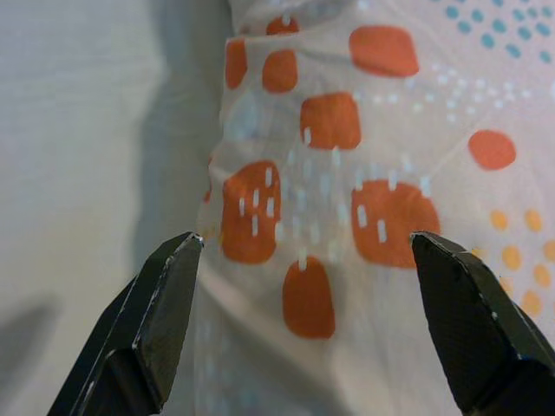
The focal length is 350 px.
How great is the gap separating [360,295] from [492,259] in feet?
0.19

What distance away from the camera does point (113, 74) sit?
0.807 feet

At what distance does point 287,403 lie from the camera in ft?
0.42

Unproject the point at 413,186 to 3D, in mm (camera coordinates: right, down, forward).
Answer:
(53, -8, 142)

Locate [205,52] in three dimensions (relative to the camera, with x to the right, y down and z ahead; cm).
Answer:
(-5.9, -12.3, 27.9)

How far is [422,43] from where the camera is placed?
0.541 ft

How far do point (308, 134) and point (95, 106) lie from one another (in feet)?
0.52

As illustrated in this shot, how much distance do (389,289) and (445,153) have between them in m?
0.06

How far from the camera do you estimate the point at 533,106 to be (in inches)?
6.72

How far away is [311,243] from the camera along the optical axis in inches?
5.48

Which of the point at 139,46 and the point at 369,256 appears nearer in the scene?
the point at 369,256

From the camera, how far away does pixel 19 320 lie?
161mm

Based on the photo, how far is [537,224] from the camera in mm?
150

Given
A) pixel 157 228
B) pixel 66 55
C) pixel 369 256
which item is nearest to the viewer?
pixel 369 256

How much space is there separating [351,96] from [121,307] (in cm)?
12.2

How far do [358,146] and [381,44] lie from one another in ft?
0.17

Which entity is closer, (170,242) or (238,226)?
(170,242)

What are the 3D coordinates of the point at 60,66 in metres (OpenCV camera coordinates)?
(-0.148, -0.095, 0.236)

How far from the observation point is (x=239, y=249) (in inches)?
5.81

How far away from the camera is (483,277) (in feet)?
0.27

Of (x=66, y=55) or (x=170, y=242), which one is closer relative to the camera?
(x=170, y=242)

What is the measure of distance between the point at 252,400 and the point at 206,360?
2.6 cm

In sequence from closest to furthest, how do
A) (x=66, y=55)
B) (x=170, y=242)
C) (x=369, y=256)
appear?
(x=170, y=242) → (x=369, y=256) → (x=66, y=55)
